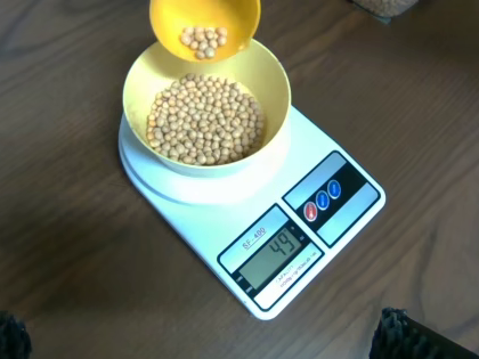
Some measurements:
1. What's the sideways correction so the jaws line up with the scoop located at x=204, y=26?
0.2 cm to the right
2. What is the distance that the fingertips are from the scale display located at x=283, y=255?
about 20.1 cm
3. How far does the arm still need to advance before the fingertips are even with the scoop located at x=204, y=26?
about 18.6 cm
4. What is the up/down distance the TCP must travel in the tool frame to align with the scoop located at x=204, y=26?
7.1 cm up
